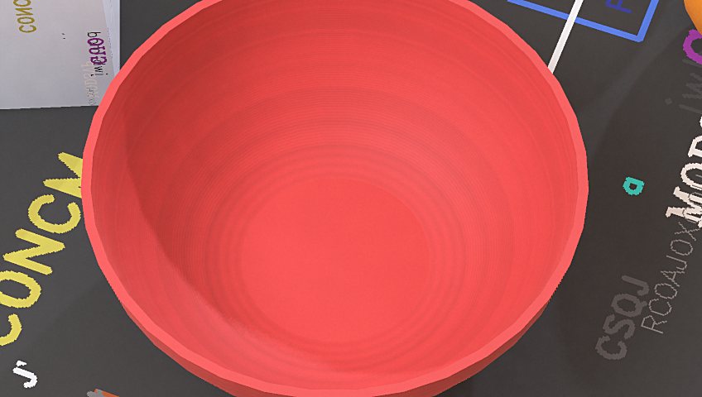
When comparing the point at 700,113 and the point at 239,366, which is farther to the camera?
the point at 700,113

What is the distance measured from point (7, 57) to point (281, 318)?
125 mm

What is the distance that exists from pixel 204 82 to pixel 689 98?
0.167 m

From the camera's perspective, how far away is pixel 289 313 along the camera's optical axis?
2.295 ft

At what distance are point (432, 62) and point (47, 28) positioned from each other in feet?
0.410

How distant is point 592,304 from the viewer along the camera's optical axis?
0.706 meters

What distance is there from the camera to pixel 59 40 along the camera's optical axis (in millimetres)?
712

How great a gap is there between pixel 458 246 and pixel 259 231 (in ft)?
0.212

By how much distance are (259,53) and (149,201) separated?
2.45 inches

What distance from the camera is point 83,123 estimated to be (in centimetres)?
74.2

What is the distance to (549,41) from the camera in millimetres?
760

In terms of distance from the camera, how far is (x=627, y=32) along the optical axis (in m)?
0.762

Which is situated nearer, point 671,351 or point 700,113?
point 671,351

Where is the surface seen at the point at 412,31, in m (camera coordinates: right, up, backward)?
(0.020, 0.054, -0.713)

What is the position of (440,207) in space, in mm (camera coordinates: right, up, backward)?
(29, -3, -718)

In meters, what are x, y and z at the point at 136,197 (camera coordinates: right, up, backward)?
(-0.068, 0.000, -0.694)

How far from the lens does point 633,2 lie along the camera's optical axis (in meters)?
0.768

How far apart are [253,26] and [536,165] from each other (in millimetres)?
102

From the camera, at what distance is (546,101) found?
0.686 metres

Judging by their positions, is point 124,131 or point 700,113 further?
point 700,113

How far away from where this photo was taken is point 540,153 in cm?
69.4
